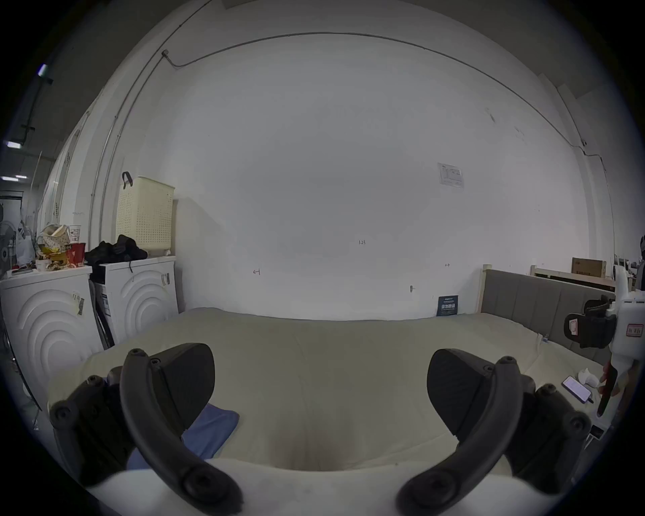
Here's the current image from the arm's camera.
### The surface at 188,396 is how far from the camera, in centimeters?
~5.4 cm

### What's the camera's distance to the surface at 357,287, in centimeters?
~113.4 cm

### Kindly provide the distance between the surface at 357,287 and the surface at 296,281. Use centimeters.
~37.5 cm

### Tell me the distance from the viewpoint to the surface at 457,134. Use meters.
~1.029 m

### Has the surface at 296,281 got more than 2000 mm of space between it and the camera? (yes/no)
No

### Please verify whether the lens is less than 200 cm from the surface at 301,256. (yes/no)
Yes

